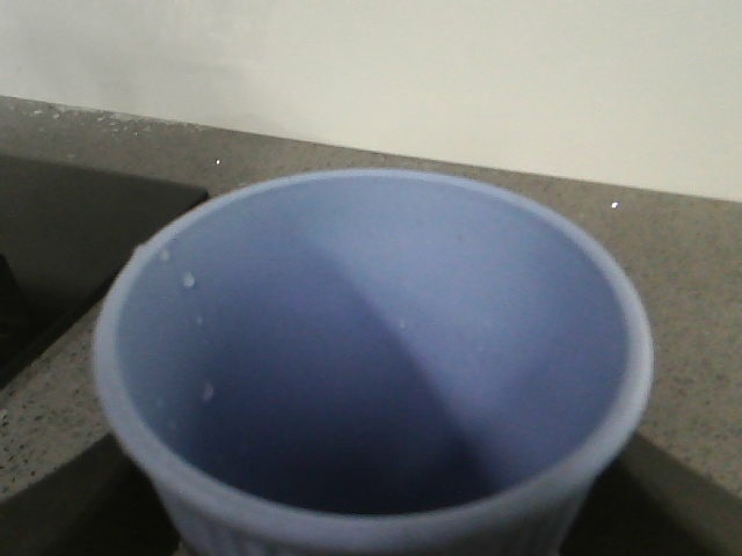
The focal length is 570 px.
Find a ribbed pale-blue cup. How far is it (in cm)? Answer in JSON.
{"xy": [371, 349], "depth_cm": 13.7}
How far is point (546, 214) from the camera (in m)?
0.11
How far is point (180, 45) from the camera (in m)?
0.43
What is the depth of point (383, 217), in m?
0.13
